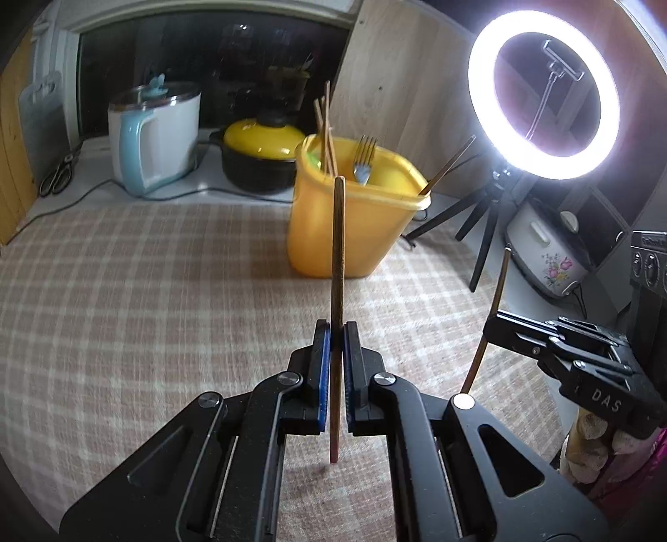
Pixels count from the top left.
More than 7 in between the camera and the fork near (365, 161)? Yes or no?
Yes.
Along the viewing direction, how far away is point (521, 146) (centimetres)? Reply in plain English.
Seen from the camera, point (521, 146) lies at a depth of 26.9 cm.
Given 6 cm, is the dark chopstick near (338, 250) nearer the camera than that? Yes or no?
No.
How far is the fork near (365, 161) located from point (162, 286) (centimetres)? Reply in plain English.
Point (162, 286) lies at a distance from the fork near (365, 161) of about 29.0 cm.
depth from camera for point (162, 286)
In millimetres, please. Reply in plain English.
Looking through the camera, point (162, 286) is about 243 mm away.
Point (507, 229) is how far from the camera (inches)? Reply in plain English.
The camera is separated from point (507, 229) by 23.0 in.
